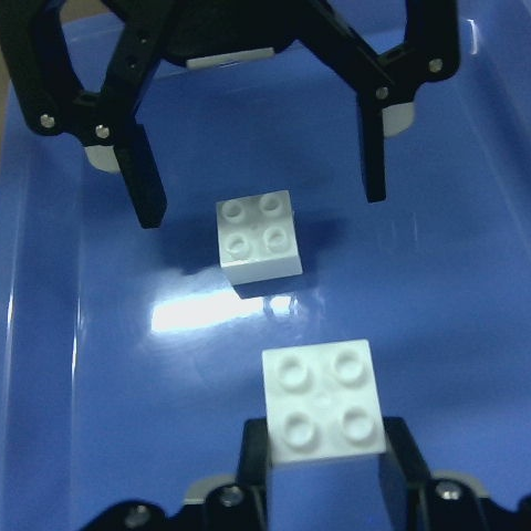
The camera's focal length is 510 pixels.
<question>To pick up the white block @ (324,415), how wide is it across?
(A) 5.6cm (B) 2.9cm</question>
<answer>(B) 2.9cm</answer>
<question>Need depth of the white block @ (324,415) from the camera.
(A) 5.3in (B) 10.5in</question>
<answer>(A) 5.3in</answer>
